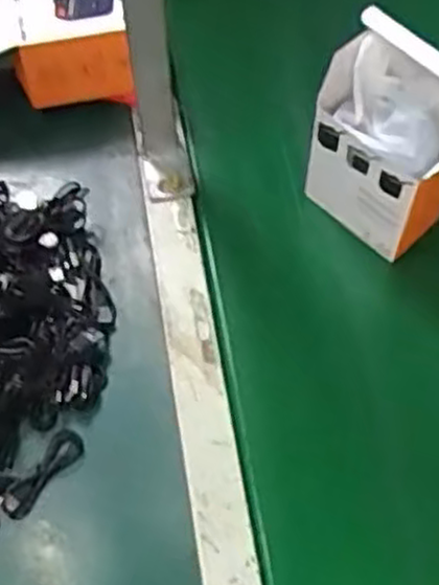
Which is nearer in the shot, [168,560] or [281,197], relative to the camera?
[168,560]

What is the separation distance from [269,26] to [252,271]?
28.7cm

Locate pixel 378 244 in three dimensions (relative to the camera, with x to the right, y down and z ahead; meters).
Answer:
(0.131, -0.039, 0.642)

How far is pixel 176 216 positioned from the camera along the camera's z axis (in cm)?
66.2

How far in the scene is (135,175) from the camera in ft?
2.241

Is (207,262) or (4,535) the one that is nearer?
(4,535)

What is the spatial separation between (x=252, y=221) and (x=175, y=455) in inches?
8.92

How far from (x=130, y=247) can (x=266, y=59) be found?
270 mm

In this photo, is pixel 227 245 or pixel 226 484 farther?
pixel 227 245

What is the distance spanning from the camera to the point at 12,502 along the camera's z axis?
21.22 inches

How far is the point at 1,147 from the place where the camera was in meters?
0.710

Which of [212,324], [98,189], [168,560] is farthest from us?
[98,189]

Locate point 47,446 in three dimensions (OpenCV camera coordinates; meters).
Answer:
(-0.127, 0.113, 0.567)

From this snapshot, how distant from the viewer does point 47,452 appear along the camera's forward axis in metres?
0.566

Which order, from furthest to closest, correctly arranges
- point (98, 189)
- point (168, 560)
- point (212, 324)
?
point (98, 189) → point (212, 324) → point (168, 560)

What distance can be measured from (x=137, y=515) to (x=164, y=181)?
0.947 ft

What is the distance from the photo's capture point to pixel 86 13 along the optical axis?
0.680 metres

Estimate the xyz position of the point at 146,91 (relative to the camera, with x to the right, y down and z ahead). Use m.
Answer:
(-0.057, -0.156, 0.624)

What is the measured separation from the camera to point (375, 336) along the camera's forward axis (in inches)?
25.53

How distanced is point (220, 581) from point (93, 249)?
11.19 inches

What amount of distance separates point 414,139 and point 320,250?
15.0 cm

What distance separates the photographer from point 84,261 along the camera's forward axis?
0.638m

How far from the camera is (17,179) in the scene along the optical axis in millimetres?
696
